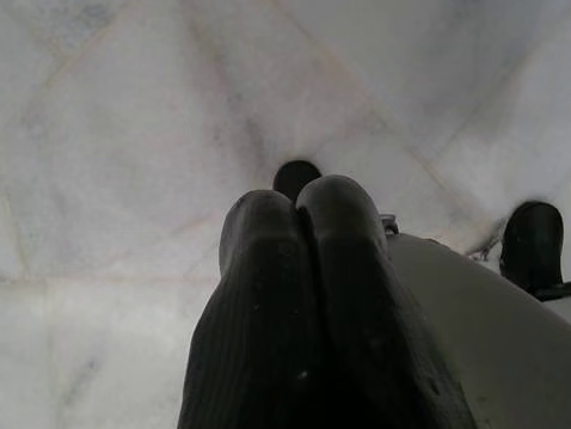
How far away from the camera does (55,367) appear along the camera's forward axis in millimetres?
664

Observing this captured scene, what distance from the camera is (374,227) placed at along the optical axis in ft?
0.273

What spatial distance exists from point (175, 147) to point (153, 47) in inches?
5.02

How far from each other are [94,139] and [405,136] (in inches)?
15.54

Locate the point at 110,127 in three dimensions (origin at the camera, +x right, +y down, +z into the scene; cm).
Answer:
(-22.3, -11.1, 61.1)

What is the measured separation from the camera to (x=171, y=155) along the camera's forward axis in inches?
24.35

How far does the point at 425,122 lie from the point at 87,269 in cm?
47.6

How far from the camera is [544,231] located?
24.61 inches

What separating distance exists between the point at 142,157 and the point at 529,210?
1.630ft

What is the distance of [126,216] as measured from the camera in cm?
63.1

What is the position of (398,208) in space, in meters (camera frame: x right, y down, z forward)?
(0.144, -0.008, 0.638)

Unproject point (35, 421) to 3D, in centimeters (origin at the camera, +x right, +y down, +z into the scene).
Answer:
(-34.8, 28.7, 68.0)

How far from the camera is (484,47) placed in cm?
60.1

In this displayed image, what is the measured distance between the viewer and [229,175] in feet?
2.046

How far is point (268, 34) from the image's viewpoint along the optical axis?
0.593m

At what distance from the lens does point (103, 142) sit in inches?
24.18

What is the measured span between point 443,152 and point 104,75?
0.439 m

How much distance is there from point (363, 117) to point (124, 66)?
0.307m
